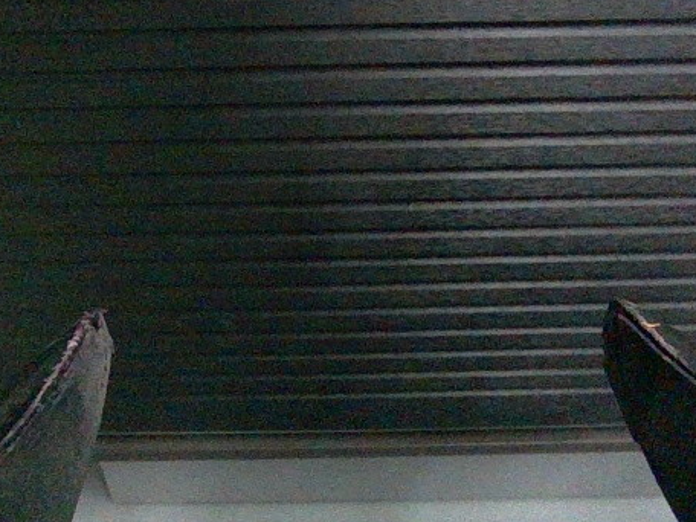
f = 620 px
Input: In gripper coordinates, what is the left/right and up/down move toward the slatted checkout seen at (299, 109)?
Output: Move the gripper 0.006 metres to the left and 0.077 metres down.
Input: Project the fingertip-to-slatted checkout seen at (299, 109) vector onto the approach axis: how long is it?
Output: 0.257 metres.
